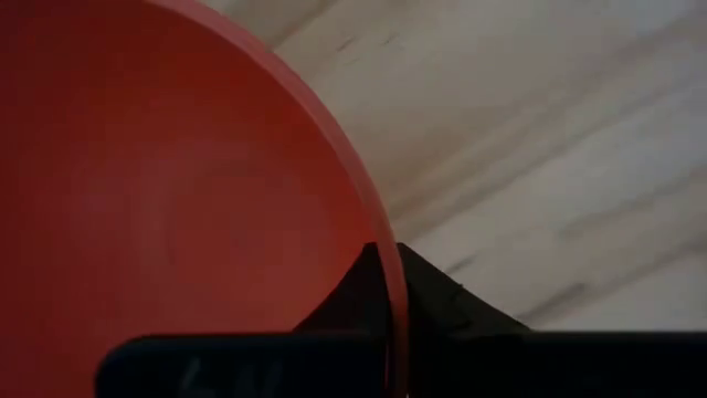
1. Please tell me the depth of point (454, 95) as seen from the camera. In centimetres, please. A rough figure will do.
17 cm.
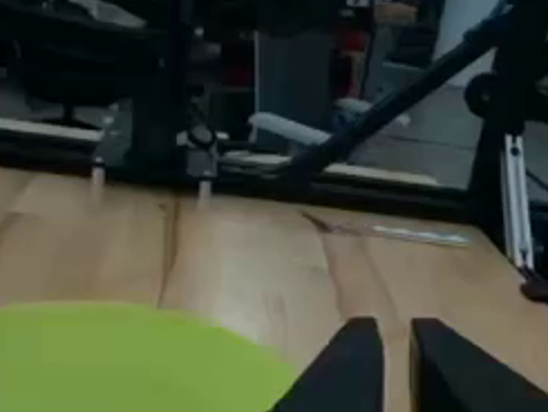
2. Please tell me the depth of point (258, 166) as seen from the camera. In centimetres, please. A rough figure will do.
84 cm.
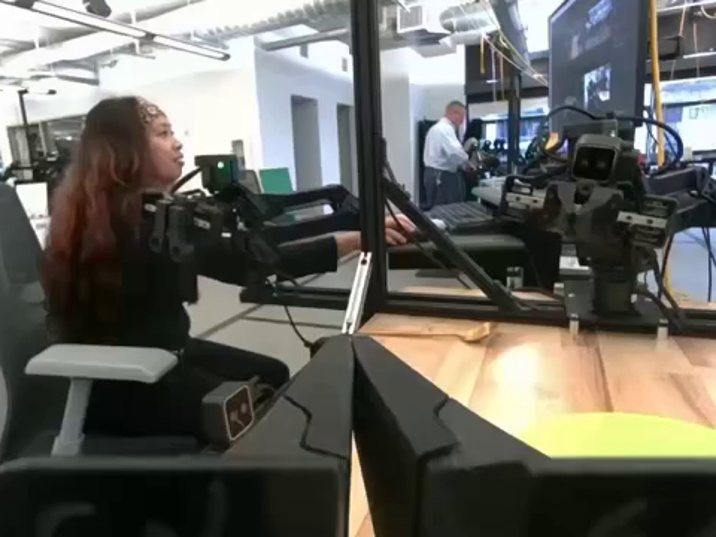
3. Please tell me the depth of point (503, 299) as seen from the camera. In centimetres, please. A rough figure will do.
79 cm.
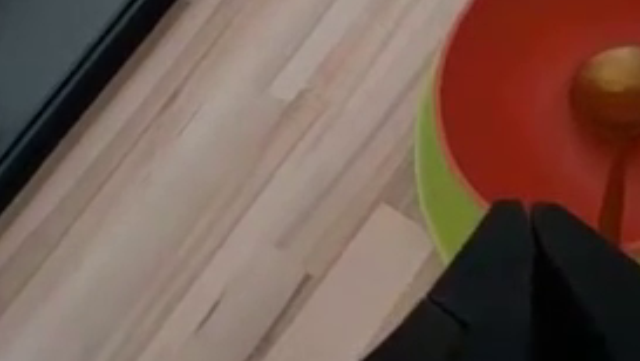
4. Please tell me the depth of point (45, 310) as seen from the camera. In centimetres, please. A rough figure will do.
51 cm.
